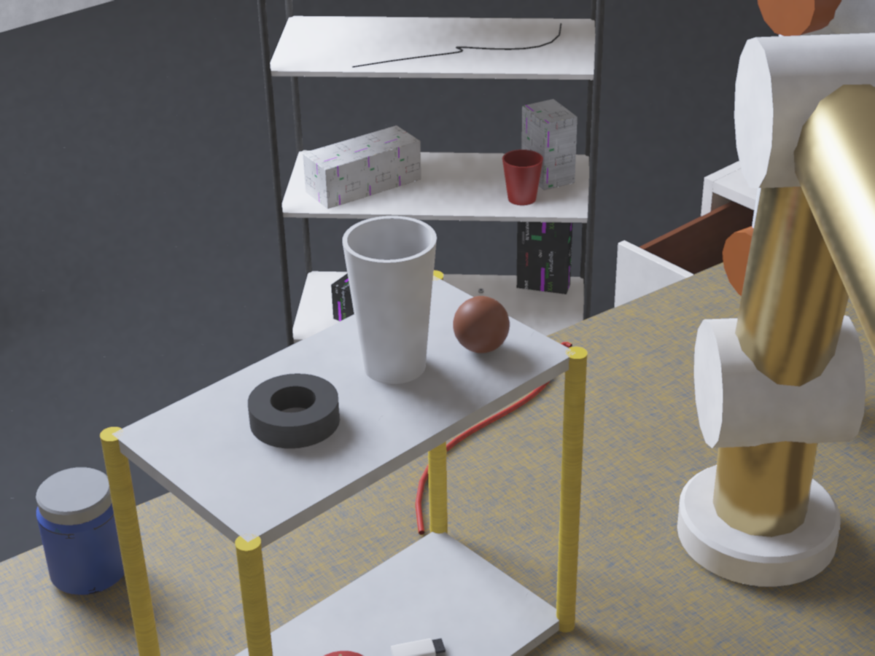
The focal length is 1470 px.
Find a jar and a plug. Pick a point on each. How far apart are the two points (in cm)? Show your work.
Jar: pixel (79, 531), depth ≈ 125.6 cm
Plug: pixel (419, 648), depth ≈ 121.4 cm
Difference in the image plane ≈ 30.4 cm
Depth difference = 125.6 - 121.4 = 4.2 cm
Total distance = √(difference in the image plane² + depth difference²) = √(30.4² + 4.2²) = 30.7 cm
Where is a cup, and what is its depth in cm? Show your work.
Position in the image: (391, 294)
Edges: (385, 216), (412, 379)
Size in the image = √((412 - 385)² + (379 - 216)²) = 165 px
True size ≈ 12.0 cm
Distance = focal length × true size / size in the image = 1470 × 12.0 / 165 = 106.9 cm
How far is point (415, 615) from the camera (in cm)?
125.7
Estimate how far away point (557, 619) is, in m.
1.250
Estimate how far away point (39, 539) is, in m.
2.547
